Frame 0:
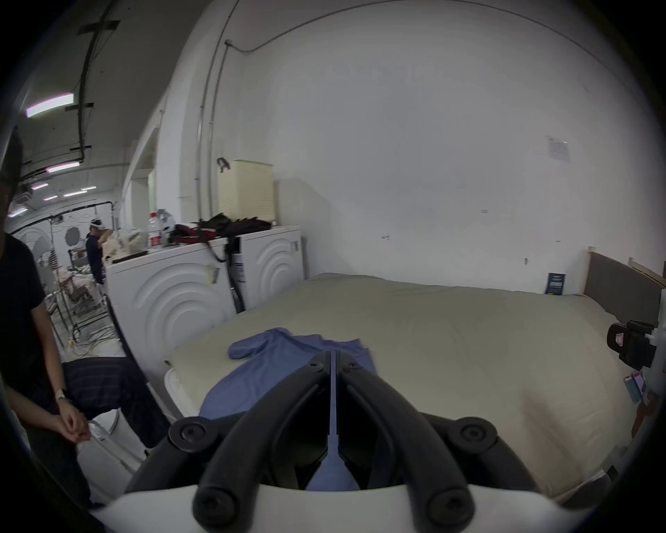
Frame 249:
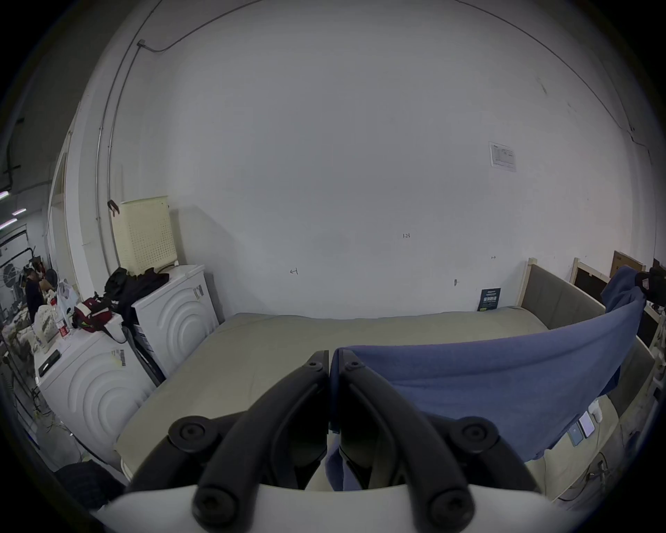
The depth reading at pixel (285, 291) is 121 cm.
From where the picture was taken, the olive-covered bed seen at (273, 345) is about 89 cm away.
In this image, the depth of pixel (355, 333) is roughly 97 cm.
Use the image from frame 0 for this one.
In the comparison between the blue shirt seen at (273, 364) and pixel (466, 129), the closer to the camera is the blue shirt seen at (273, 364).
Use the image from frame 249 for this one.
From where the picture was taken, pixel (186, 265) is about 110 cm away.
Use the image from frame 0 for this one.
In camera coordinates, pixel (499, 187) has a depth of 86 cm.
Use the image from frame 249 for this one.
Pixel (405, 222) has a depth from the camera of 99 cm.
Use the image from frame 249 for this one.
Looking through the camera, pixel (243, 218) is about 110 cm away.
